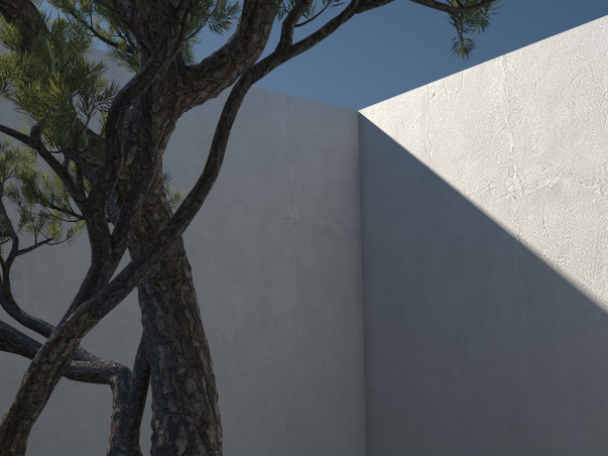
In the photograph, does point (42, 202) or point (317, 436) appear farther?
point (317, 436)

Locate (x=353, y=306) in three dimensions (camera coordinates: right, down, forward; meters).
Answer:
(0.33, 0.52, 5.96)

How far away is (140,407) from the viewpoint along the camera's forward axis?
5.90 feet

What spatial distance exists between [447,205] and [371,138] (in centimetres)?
87

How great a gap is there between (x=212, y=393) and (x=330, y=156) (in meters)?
4.35

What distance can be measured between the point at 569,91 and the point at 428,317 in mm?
1561

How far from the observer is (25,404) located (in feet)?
4.35

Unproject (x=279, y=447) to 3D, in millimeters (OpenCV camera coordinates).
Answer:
(-151, 1353, 5409)

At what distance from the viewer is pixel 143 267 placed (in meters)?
1.24

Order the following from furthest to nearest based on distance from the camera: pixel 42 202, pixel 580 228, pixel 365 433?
1. pixel 365 433
2. pixel 580 228
3. pixel 42 202

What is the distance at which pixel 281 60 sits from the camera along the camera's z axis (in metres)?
1.22

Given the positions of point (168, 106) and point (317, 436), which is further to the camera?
point (317, 436)

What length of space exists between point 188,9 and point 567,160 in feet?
12.8

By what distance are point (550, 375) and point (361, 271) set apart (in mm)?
1667

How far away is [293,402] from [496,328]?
1.35 meters

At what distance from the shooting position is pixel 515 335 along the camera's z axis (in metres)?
5.00

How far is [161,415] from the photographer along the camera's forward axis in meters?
1.72

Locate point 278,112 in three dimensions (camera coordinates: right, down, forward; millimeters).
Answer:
(-160, -724, 5816)

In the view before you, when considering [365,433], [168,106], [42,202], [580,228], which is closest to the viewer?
[168,106]

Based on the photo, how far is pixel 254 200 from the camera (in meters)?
5.59

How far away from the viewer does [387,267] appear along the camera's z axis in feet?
19.2

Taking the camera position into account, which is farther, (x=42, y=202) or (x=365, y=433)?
(x=365, y=433)

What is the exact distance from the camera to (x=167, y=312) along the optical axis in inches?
70.7
